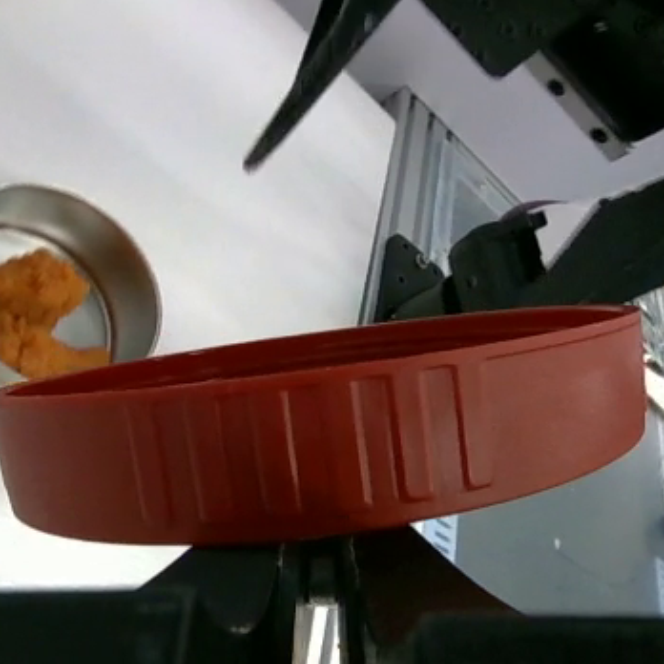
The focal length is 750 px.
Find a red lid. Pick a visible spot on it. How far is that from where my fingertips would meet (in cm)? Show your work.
Where the fingertips would meet: at (317, 463), depth ≈ 14.9 cm
Red lid: at (390, 424), depth ≈ 9.0 cm
Forward = object depth - fingertip depth = 9.0 - 14.9 = -5.9 cm
Right of the fingertips ≈ 0.8 cm
Down from the fingertips ≈ -1.2 cm
Straight-line distance = √(forward² + right² + down²) = √((-5.9)² + 0.8² + (-1.2)²) = 6.1 cm
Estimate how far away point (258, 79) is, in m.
0.609
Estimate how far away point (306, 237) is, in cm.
58.2
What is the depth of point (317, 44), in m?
0.188
